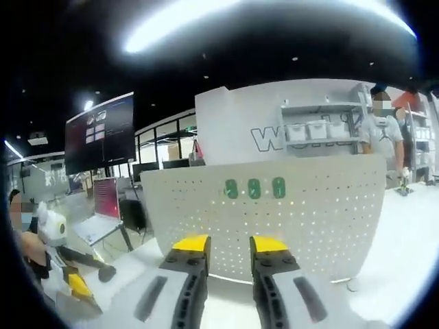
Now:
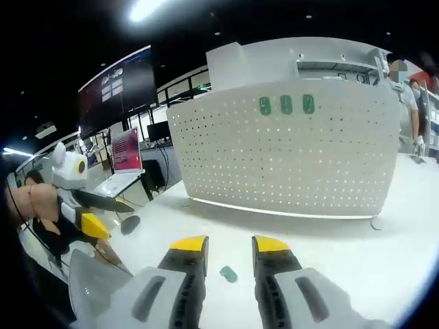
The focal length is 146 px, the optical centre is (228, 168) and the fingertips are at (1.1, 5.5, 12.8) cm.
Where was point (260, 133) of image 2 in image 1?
[230, 210]
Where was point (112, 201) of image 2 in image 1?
[91, 258]
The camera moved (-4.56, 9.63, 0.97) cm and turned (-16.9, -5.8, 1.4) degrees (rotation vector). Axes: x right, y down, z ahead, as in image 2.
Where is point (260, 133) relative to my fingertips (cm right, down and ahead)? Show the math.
Match in image 1: (230, 210)
Lens distortion: too large to triangulate
Depth ~ 34.6 cm
Right of the camera ~ 8.1 cm
Down from the camera ~ -8.7 cm
Offset = (right, down, depth) - fingertips = (8.1, -8.7, 34.6) - (1.1, 5.5, 12.8) = (7.0, -14.2, 21.8) cm
If I closed now, would that point be between the fingertips? no
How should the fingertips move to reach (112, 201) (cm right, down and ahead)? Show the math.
Match in image 1: (91, 258)
Lens distortion: too large to triangulate
Depth ~ 22.5 cm
Right of the camera ~ -23.9 cm
Down from the camera ~ 6.8 cm
Offset = (right, down, depth) - fingertips = (-23.9, 6.8, 22.5) - (1.1, 5.5, 12.8) = (-25.0, 1.3, 9.7) cm
If I closed now, would that point be between the fingertips? no
